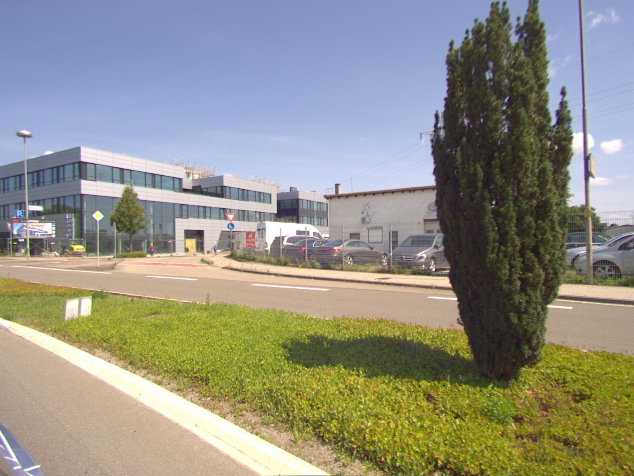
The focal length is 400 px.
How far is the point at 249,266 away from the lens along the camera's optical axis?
22073mm

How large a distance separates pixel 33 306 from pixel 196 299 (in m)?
3.59

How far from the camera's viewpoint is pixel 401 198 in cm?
3744

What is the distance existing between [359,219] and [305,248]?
21.1 metres

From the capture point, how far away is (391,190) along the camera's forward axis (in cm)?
3738

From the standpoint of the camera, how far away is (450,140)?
3568 mm

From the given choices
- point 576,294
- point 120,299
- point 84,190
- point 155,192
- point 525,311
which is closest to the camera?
point 525,311

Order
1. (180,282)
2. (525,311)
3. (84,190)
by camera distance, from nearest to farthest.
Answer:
(525,311), (180,282), (84,190)

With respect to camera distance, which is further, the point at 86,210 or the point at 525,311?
the point at 86,210

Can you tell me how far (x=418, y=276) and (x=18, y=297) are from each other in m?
12.3

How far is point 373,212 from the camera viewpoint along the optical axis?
38.8 m

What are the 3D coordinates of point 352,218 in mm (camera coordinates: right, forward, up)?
(3580, 39853, 1923)

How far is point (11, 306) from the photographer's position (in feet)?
30.5

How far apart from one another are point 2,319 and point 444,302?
365 inches

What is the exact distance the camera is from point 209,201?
243 ft

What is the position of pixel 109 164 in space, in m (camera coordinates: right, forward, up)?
(-30.04, 56.75, 10.29)

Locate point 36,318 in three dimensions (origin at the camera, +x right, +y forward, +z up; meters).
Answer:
(-5.61, 7.85, -1.56)

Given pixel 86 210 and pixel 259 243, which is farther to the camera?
pixel 86 210

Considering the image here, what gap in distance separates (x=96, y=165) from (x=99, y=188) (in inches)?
122

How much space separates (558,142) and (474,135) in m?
0.65

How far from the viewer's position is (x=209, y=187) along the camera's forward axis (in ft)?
259

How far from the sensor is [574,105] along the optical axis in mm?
3240
